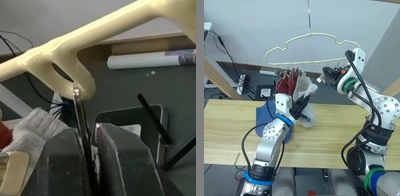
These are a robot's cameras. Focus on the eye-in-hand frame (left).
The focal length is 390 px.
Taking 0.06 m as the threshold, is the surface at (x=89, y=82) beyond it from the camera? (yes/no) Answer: Yes.
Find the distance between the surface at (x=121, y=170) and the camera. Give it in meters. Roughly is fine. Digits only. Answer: 0.08
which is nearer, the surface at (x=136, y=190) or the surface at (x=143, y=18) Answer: surface at (x=136, y=190)
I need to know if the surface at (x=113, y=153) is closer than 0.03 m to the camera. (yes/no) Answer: No.
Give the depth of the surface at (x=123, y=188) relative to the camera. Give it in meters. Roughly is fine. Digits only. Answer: 0.07
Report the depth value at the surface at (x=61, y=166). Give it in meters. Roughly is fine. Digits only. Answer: 0.08
